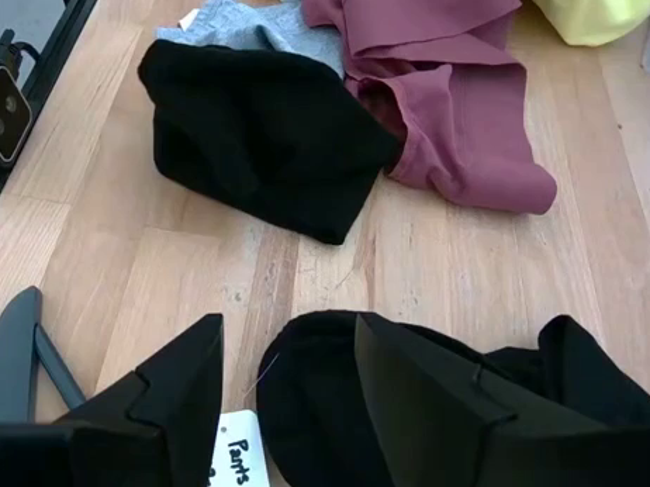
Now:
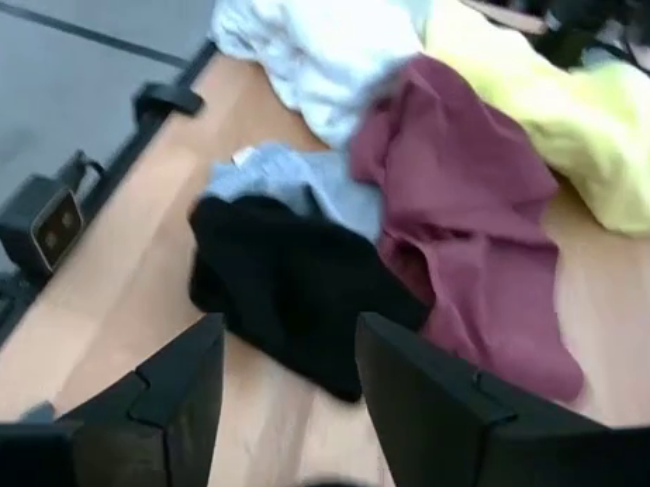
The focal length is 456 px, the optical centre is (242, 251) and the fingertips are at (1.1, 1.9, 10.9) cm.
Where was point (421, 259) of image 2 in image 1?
[389, 96]
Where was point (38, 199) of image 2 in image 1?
out of view
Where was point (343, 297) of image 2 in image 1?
[315, 136]
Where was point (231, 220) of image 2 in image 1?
[185, 64]
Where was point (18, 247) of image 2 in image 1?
out of view
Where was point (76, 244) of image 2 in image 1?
[29, 135]
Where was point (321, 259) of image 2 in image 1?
[287, 98]
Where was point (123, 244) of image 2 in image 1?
[77, 126]
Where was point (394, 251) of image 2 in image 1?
[360, 93]
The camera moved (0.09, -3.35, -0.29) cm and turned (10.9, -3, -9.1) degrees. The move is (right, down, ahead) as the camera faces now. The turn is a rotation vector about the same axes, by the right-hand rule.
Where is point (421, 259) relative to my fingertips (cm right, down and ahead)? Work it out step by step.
Same point in image 1: (389, 96)
Lens distortion: small
Without the rotation = (389, 96) rotated by (-10.9, 3, 9.1) degrees = (425, 212)
Disparity in y = 212 − 259 = -47 px
Pixels from centre = 212 − 251 = -39 px
Depth = (focal length × move down − pixels from centre × move ahead) / disparity = (456 × (-3.35) − (-39) × (-0.29)) / (-47) = (-1527.6 − 11.31) / (-47) = -1538.91 / (-47) = 32.7 cm
Right of the camera = (x − centre x) × depth / focal length = (421 − 242) × 32.7 / 456 = 12.8 cm
Down from the camera = (y − centre y) × depth / focal length = (259 − 251) × 32.7 / 456 = 0.6 cm
Offset = (right, down, depth) − fingertips = (12.8, 0.6, 32.7) − (1.1, 1.9, 10.9) = (11.7, -1.3, 21.8) cm
If I closed now, would that point be between the fingertips? no
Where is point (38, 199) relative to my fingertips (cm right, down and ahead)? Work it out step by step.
Same point in image 1: out of view, so can't triangulate
Depth ≈ 27.1 cm
Right of the camera = (x − centre x) × depth / focal length = (38 − 242) × 27.1 / 456 = -12.1 cm
Down from the camera = (y − centre y) × depth / focal length = (199 − 251) × 27.1 / 456 = -3.1 cm
Offset = (right, down, depth) − fingertips = (-12.1, -3.1, 27.1) − (1.1, 1.9, 10.9) = (-13.2, -5.0, 16.2) cm
If I closed now, would that point be between the fingertips? no
